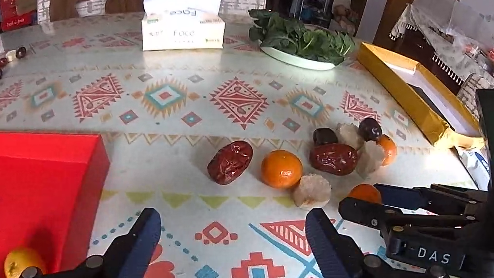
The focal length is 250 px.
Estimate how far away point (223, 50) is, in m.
0.409
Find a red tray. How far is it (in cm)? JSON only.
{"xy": [35, 157], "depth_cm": 18.1}
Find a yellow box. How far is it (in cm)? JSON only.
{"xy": [409, 93], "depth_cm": 34.1}
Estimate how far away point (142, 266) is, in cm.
8.5
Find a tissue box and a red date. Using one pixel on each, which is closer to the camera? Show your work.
Tissue box: pixel (183, 28), depth ≈ 35.8 cm
Red date: pixel (229, 162), depth ≈ 19.2 cm
Compare the depths: 19.2 < 35.8
Closer to the camera: red date
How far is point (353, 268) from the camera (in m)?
0.068
